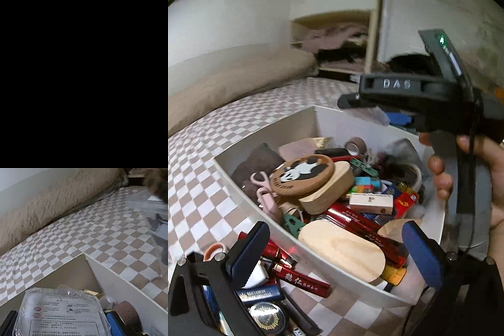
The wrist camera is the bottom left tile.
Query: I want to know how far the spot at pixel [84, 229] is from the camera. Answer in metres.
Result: 0.673 metres
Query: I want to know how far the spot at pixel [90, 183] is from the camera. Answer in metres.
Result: 0.918 metres
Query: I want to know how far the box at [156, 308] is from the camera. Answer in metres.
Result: 0.138 metres
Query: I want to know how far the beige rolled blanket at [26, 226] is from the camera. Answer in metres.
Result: 0.849 metres
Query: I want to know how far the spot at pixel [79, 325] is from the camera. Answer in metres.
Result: 0.096 metres
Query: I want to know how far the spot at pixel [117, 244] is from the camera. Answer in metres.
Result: 0.474 metres
